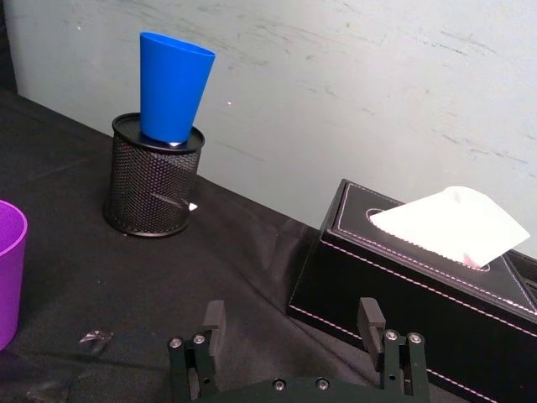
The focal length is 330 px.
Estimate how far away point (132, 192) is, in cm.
30.2
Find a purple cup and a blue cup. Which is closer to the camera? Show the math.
Purple cup: pixel (13, 224), depth ≈ 18.9 cm
Blue cup: pixel (176, 66), depth ≈ 26.0 cm
Compare the depths: 18.9 < 26.0
Closer: purple cup
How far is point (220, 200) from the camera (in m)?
0.425
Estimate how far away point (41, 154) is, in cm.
39.3
